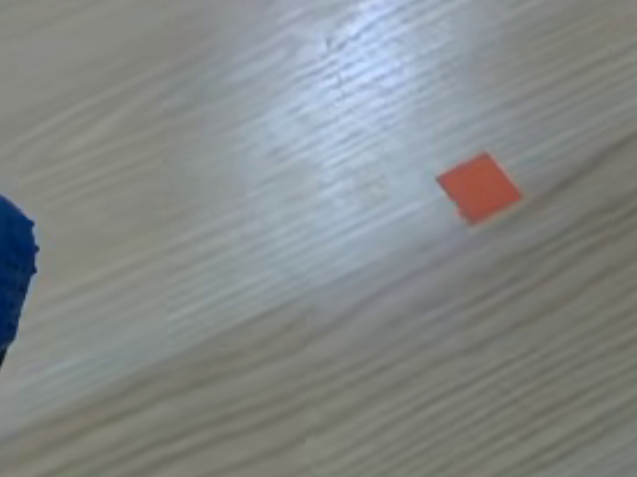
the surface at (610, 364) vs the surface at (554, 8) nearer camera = The surface at (610, 364).
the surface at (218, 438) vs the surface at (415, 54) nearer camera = The surface at (218, 438).
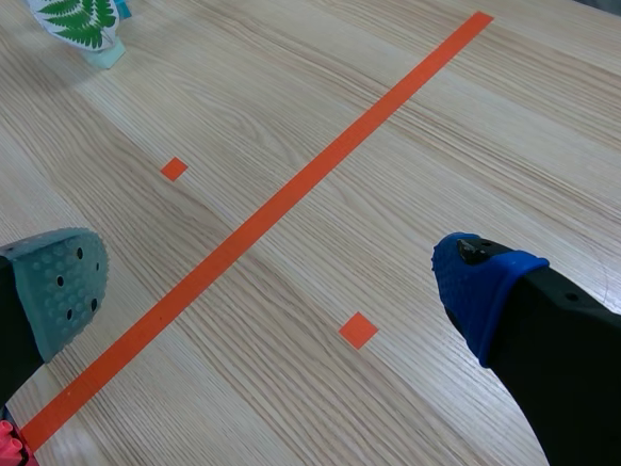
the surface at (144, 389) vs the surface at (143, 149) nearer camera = The surface at (144, 389).
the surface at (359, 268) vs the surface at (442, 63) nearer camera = The surface at (359, 268).
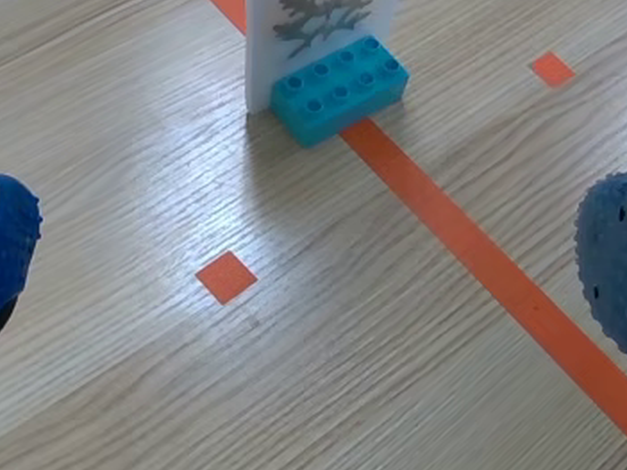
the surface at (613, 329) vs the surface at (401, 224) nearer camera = The surface at (613, 329).
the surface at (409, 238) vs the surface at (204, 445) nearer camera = The surface at (204, 445).
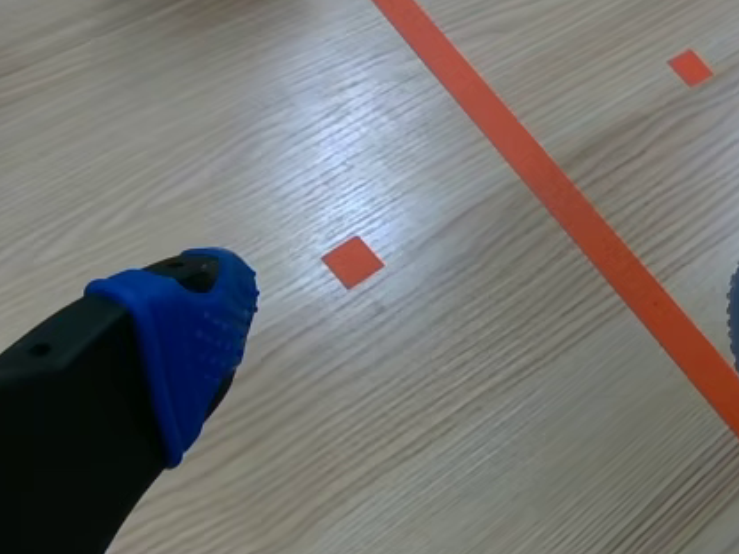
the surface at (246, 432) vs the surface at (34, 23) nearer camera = The surface at (246, 432).
